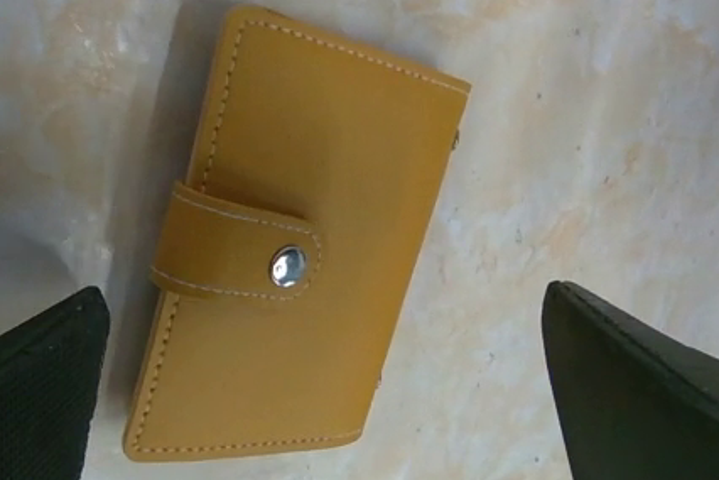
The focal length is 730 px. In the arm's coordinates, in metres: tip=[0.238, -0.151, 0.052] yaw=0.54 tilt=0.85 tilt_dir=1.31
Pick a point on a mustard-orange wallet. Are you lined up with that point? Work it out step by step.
Mustard-orange wallet: at (304, 196)
Where the gripper would land, going straight down: (275, 272)
Gap right in the picture ≈ 0.013 m
Gap up in the picture ≈ 0.013 m
Picture right, in the arm's axes = (cos(yaw), sin(yaw)) = (cos(0.54), sin(0.54)) = (0.858, 0.514)
Picture up, in the arm's axes = (-sin(yaw), cos(yaw)) = (-0.514, 0.858)
Move = gap right · picture right + gap up · picture up = 0.013 · (0.858, 0.514) + 0.013 · (-0.514, 0.858) = (0.004, 0.018) m
Target = tip + move = (0.238, -0.151) + (0.004, 0.018) = (0.242, -0.133) m
Distance to move = √(0.004² + 0.018²) = 0.018 m
Lined up (within 0.02 m)? 0.018 < 0.02, so yes
